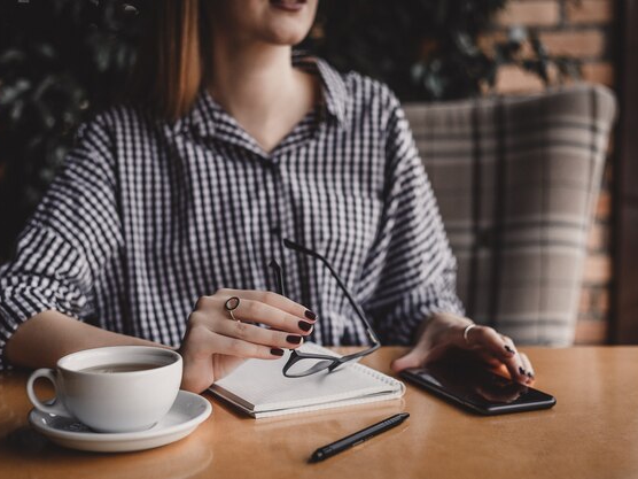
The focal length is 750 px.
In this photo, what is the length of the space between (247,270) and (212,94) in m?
0.31

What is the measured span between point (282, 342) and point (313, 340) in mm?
486

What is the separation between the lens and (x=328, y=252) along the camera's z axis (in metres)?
1.17

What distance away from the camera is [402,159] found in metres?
1.22

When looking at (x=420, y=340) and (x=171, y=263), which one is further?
(x=171, y=263)

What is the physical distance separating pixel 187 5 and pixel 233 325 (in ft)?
2.27

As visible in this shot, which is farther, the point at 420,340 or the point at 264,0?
the point at 264,0

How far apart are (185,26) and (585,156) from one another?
0.74 metres

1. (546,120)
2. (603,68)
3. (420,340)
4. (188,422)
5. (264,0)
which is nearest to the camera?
(188,422)

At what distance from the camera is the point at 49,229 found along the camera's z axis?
102 centimetres

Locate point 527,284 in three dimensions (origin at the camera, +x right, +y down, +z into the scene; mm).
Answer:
(385, 83, 1386)

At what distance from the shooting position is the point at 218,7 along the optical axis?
121 cm

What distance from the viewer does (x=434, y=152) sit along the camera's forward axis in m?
1.42

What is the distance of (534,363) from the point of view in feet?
2.85

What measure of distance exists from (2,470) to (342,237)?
71 cm

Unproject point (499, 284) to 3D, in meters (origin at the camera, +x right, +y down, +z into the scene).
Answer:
(0.34, 0.08, 1.41)

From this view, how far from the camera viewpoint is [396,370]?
0.81m

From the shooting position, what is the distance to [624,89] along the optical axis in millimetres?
1994

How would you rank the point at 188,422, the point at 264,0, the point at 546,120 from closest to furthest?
the point at 188,422, the point at 264,0, the point at 546,120

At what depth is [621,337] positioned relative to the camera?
2028 mm

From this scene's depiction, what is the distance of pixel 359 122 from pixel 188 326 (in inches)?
24.4

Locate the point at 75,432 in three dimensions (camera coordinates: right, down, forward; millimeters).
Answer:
(-185, 146, 564)

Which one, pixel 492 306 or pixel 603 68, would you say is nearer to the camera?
pixel 492 306
